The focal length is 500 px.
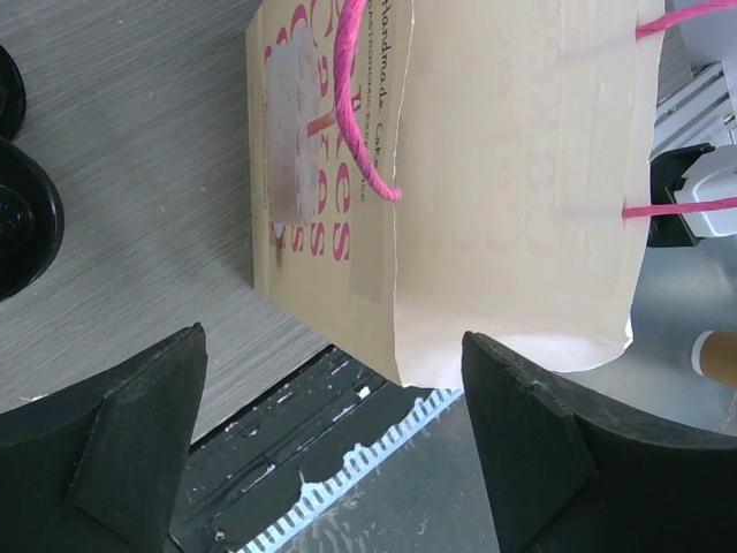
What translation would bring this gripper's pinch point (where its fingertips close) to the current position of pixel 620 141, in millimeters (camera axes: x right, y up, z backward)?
(123, 79, -78)

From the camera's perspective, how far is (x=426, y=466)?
0.512 m

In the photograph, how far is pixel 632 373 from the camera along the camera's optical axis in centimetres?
64.3

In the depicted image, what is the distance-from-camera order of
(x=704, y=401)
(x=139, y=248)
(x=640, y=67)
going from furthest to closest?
(x=704, y=401) > (x=139, y=248) > (x=640, y=67)

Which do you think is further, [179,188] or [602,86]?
[179,188]

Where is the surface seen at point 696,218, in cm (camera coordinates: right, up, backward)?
(25.9, 4.6, -40.6)

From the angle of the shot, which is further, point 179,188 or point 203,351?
point 179,188

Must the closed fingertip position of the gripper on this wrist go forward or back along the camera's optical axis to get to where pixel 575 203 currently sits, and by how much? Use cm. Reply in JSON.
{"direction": "forward", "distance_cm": 9.5}

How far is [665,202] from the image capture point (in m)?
0.418

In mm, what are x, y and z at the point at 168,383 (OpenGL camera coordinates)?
(-47, -25, -114)

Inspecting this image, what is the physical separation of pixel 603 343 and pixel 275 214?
206mm

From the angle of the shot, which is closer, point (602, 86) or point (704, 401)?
point (602, 86)

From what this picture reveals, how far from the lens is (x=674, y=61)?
624mm

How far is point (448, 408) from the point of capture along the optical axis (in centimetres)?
51.9

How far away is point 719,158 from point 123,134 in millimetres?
462

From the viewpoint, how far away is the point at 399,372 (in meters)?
0.163

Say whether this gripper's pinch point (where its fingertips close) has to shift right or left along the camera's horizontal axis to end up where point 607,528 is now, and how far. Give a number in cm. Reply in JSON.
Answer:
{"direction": "right", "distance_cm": 4.4}

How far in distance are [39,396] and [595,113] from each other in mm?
401

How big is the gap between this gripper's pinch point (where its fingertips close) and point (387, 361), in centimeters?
2.9

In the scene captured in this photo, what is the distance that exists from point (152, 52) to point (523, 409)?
380 mm

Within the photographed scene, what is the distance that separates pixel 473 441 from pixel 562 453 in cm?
48.3

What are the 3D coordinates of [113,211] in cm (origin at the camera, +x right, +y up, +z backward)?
(-19.2, 4.9, -36.2)

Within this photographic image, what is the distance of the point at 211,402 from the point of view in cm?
40.9

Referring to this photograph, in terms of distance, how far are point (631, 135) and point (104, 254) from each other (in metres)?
0.346

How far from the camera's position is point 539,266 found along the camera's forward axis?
10.26 inches

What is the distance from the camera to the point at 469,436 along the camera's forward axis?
0.534 m

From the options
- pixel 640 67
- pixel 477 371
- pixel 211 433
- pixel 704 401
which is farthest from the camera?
pixel 704 401
